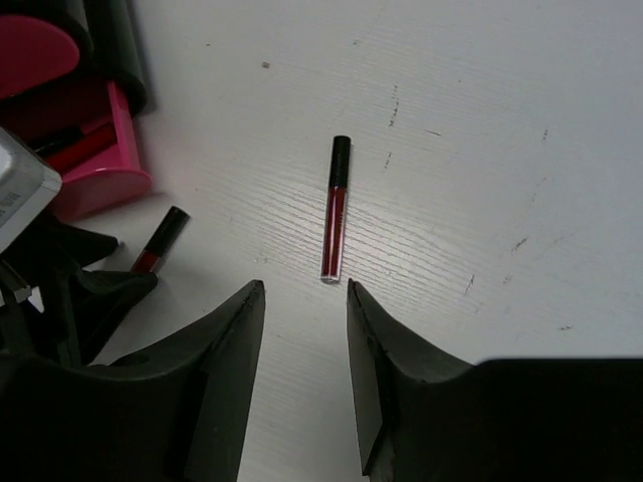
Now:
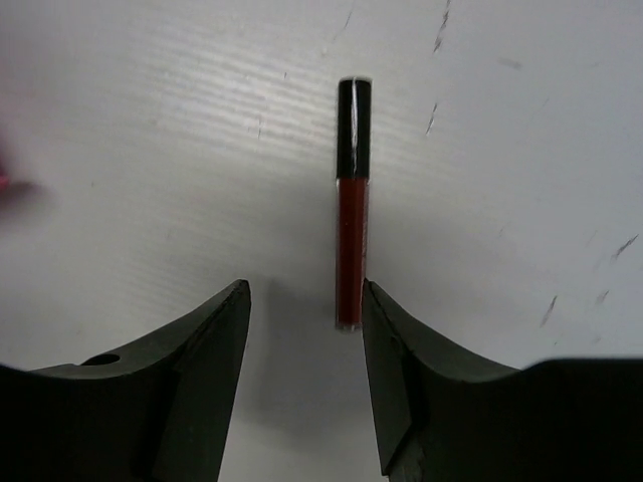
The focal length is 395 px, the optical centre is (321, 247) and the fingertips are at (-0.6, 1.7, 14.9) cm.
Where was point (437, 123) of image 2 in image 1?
[391, 161]
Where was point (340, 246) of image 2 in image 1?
[326, 229]
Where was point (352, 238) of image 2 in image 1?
[332, 225]
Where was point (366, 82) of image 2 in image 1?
[348, 138]
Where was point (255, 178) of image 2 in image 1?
[284, 189]
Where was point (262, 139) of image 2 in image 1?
[290, 169]
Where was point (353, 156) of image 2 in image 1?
[337, 174]
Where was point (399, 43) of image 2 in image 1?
[369, 121]
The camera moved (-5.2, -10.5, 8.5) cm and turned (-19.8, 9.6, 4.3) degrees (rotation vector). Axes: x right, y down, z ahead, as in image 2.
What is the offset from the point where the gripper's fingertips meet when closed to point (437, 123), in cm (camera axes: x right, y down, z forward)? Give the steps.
In image 1: (391, 161)
Lens distortion: small
Without the rotation = (391, 161) rotated by (19.8, -9.6, -4.3) degrees = (316, -1)
Shift in y = -1 − 123 = -124 px
Pixels from centre = -1 − 247 = -248 px
Depth = (focal length × move down − pixels from centre × move ahead) ÷ shift = (395 × (-10.5) − (-248) × 8.5) ÷ (-124) = (-4147.5 − (-2108)) ÷ (-124) = -2039.5 ÷ (-124) = 16.4 cm
Right of the camera = (x − centre x) × depth ÷ focal length = (437 − 321) × 16.4 ÷ 395 = 4.8 cm
Down from the camera = (y − centre y) × depth ÷ focal length = (123 − 247) × 16.4 ÷ 395 = -5.1 cm
Offset = (right, down, depth) − fingertips = (4.8, -5.1, 16.4) − (-0.6, 1.7, 14.9) = (5.4, -6.8, 1.5) cm
Between the fingers? no
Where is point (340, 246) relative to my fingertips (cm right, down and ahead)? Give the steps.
In image 1: (326, 229)
Lens distortion: small
Without the rotation = (326, 229) rotated by (19.8, -9.6, -4.3) degrees = (249, 85)
Shift in y = 85 − 246 = -161 px
Pixels from centre = 85 − 247 = -162 px
Depth = (focal length × move down − pixels from centre × move ahead) ÷ shift = (395 × (-10.5) − (-162) × 8.5) ÷ (-161) = (-4147.5 − (-1377)) ÷ (-161) = -2770.5 ÷ (-161) = 17.2 cm
Right of the camera = (x − centre x) × depth ÷ focal length = (340 − 321) × 17.2 ÷ 395 = 0.8 cm
Down from the camera = (y − centre y) × depth ÷ focal length = (246 − 247) × 17.2 ÷ 395 = 0.0 cm
Offset = (right, down, depth) − fingertips = (0.8, 0.0, 17.2) − (-0.6, 1.7, 14.9) = (1.4, -1.7, 2.3) cm
Between the fingers? no
